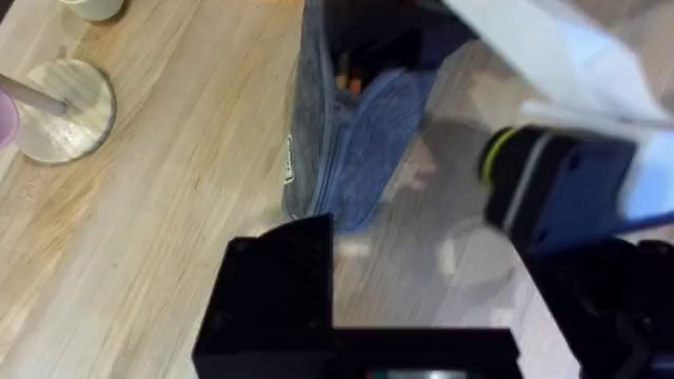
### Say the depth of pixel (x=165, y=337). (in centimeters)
around 33.0 centimeters

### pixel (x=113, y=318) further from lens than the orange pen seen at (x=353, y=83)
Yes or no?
yes

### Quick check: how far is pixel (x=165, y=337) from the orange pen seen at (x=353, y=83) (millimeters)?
around 263 millimeters

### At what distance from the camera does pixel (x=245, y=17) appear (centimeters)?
around 36.7 centimeters

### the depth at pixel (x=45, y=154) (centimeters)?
around 35.3 centimeters

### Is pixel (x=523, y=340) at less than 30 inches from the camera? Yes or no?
yes

